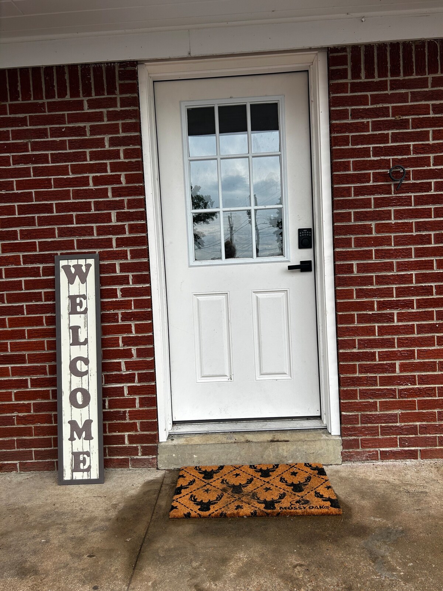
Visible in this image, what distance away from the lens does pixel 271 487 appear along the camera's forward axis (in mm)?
2684

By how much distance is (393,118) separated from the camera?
2859 millimetres

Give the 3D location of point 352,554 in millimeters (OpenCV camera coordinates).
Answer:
(586, 1164, 2107)

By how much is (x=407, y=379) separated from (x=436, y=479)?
1.95 ft

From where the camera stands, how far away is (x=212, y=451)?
118 inches

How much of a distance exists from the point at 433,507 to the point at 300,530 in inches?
28.8

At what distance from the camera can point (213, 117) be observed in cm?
311

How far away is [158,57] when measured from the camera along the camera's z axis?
2.86 m

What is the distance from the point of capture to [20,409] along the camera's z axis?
120 inches

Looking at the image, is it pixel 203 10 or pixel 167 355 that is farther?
pixel 167 355

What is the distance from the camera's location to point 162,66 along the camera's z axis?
9.70 feet

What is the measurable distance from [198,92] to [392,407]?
2.38 meters

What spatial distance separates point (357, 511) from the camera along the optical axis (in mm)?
2443

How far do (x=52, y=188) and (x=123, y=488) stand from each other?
6.22 feet

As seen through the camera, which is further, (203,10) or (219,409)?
(219,409)

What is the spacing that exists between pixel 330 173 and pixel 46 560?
2.58m

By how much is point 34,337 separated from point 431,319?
252 centimetres

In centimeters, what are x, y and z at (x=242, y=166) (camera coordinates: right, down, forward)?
(14, -86, 314)

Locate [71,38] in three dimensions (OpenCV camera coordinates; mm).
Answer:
(-908, -1551, 2840)

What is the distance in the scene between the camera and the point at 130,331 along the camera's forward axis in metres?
3.00
